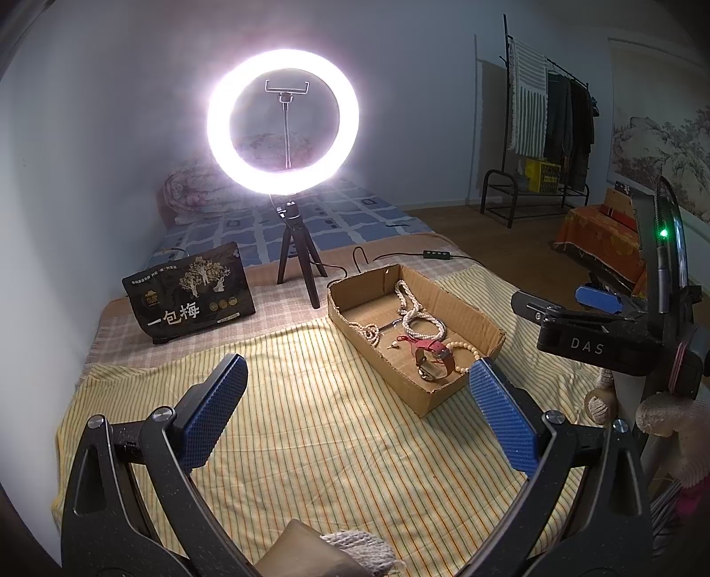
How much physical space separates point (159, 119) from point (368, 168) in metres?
1.39

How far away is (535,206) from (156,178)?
9.981ft

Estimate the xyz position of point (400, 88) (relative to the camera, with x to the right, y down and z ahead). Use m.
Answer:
(0.313, -1.334, 1.543)

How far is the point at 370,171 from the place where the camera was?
182.7cm

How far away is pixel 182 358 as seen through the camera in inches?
15.16

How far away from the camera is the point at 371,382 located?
36.6 centimetres

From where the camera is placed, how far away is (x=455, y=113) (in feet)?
5.74

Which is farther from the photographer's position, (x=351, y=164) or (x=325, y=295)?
(x=351, y=164)

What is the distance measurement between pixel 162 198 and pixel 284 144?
0.92 m

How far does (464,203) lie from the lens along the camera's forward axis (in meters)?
2.22

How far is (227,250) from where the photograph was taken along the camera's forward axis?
0.44 meters

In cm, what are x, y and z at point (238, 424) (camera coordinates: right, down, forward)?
(-15.5, 19.0, 30.2)

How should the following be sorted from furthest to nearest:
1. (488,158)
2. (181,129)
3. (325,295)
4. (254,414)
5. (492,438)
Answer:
(488,158)
(181,129)
(325,295)
(254,414)
(492,438)

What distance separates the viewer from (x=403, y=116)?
65.58 inches

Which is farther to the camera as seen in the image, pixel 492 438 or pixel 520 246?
pixel 520 246

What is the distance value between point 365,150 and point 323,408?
1.76 metres

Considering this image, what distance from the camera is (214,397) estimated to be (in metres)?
0.08
